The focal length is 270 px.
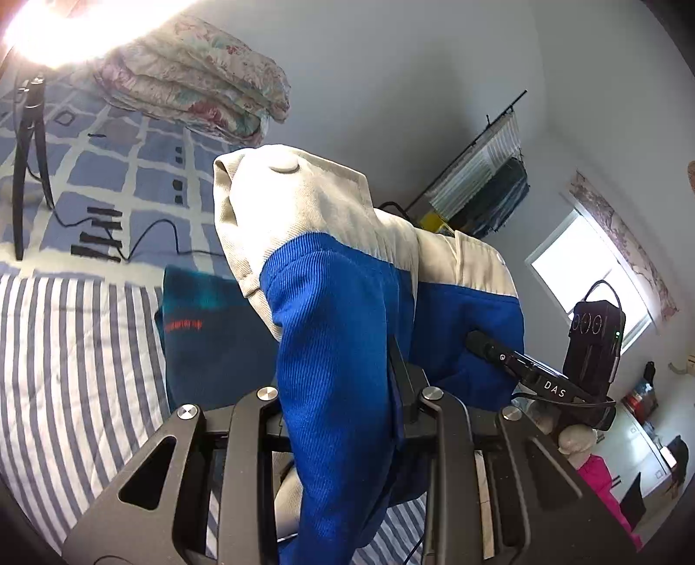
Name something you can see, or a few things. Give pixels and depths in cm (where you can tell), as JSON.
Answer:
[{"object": "tripod", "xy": [22, 166]}, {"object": "striped sheet", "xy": [65, 348]}, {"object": "large jacket", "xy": [339, 304], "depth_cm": 8.3}, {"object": "blue checked cover", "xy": [143, 174], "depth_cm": 38.3}, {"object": "dark blue folded garment", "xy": [204, 330], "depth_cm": 21.1}]

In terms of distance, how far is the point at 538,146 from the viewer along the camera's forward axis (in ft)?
8.352

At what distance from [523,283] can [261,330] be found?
11.139 ft

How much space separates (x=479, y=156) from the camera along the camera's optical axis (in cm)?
158.6

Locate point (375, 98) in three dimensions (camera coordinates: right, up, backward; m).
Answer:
(0.170, 1.078, -1.345)

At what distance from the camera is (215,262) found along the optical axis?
394mm

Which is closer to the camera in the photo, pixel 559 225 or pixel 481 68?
pixel 481 68

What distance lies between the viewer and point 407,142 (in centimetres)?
174.0

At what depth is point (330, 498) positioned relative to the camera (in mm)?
62

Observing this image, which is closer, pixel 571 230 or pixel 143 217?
pixel 143 217

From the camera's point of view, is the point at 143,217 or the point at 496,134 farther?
the point at 496,134

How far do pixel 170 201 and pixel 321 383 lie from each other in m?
0.494

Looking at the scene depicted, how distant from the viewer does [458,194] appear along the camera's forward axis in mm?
1857

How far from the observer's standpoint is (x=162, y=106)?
49.5 cm

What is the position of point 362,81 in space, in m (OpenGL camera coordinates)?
(0.085, 1.109, -1.216)

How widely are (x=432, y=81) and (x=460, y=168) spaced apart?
2.108 ft

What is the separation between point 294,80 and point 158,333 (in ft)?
4.405

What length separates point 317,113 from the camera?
4.244 ft
